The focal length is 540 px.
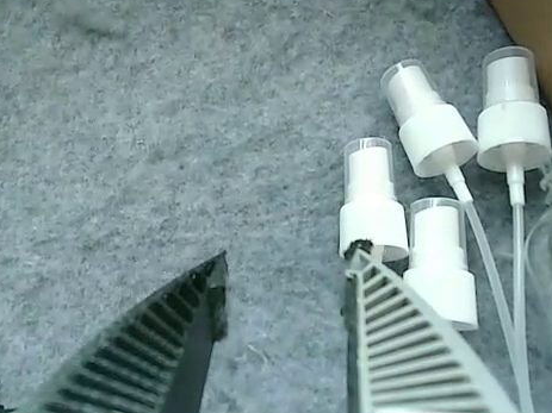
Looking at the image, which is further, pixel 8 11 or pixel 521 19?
pixel 8 11

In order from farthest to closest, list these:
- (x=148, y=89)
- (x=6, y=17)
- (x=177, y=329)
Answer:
(x=6, y=17) → (x=148, y=89) → (x=177, y=329)

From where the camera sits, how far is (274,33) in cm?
23.6

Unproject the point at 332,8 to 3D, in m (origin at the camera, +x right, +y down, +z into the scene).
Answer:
(0.024, -0.087, 0.236)

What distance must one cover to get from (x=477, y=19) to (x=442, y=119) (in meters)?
0.06

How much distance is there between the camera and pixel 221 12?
244mm

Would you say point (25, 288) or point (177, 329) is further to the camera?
point (25, 288)

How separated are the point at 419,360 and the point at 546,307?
0.366 feet

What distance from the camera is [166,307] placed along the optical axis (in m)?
0.11

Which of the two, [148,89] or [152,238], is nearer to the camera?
[152,238]

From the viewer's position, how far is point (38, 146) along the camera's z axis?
0.23m

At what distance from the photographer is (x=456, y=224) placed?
188mm

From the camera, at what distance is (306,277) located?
0.654 feet

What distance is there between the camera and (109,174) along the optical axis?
0.22m

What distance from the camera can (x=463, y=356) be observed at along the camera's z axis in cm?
9.5

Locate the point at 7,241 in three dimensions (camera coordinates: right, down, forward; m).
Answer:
(-0.112, 0.015, 0.221)

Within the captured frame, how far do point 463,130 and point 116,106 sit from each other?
144mm

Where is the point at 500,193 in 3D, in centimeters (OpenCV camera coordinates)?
(8.1, -0.5, 20.0)

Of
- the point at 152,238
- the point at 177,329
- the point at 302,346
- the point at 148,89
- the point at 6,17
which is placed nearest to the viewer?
the point at 177,329

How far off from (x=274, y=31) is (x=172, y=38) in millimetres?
47

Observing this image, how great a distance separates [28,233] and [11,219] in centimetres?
1.1

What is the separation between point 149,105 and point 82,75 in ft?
0.13

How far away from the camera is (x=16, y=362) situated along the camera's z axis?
203mm
